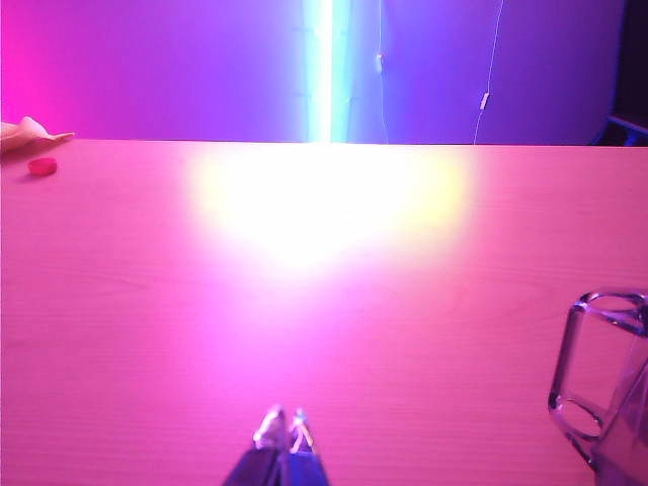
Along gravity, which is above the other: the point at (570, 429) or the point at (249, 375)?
The point at (570, 429).
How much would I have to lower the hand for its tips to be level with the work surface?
14.7 cm.
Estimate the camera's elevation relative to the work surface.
22.7 cm.
